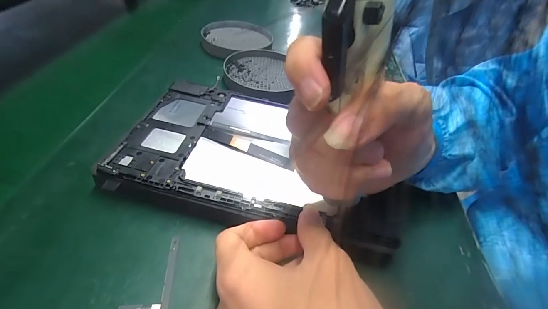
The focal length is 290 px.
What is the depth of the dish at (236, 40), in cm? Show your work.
Opposite edges: (202, 46), (270, 32)
Actual span ≈ 11.4 cm
Span in the image = sqrt((270 - 202)^2 + (46 - 32)^2) = 69 px
Depth = focal length * actual span / span in the image = 290 * 11.4 / 69 = 47.9 cm
